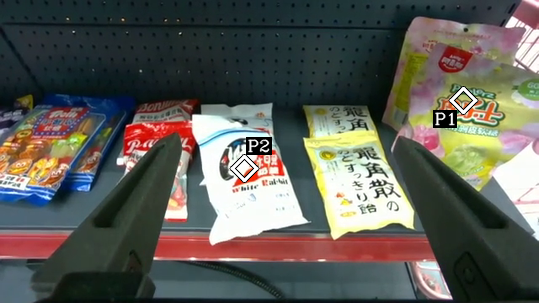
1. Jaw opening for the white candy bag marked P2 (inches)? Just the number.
4
